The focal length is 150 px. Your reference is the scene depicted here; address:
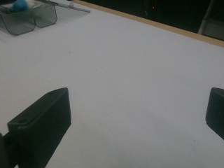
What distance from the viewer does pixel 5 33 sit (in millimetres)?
346

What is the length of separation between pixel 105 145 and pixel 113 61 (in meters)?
0.16

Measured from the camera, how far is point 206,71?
0.854ft

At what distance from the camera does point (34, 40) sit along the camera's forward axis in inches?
12.89

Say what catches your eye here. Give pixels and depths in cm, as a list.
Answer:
- box (25, 17): 34.2 cm

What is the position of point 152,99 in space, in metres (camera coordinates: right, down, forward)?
(0.056, 0.021, 0.205)

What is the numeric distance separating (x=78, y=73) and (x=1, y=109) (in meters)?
0.11

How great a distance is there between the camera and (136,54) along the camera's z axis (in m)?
0.30

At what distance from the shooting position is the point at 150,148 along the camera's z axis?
152 millimetres

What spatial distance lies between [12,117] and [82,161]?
3.88 inches

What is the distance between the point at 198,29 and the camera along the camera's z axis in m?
1.54

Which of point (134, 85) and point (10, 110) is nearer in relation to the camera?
point (10, 110)

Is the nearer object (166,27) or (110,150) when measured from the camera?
(110,150)

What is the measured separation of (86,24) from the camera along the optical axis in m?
0.41

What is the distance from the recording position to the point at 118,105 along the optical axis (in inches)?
7.67

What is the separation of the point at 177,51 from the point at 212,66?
73mm

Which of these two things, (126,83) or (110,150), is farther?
(126,83)

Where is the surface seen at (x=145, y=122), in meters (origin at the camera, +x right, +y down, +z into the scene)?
(0.039, 0.045, 0.176)
